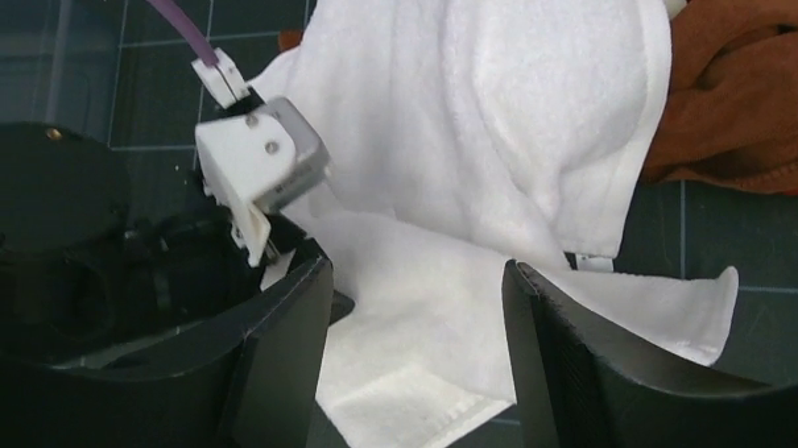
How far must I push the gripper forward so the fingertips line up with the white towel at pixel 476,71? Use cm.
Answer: 20.1cm.
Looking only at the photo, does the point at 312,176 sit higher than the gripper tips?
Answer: Yes.
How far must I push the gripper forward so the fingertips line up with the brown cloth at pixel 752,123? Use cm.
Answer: 15.1cm.
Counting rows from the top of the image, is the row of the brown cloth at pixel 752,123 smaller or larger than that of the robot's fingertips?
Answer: Smaller.
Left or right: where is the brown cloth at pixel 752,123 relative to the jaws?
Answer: Right.
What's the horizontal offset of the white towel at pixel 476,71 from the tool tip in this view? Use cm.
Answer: Right by 3.6cm.
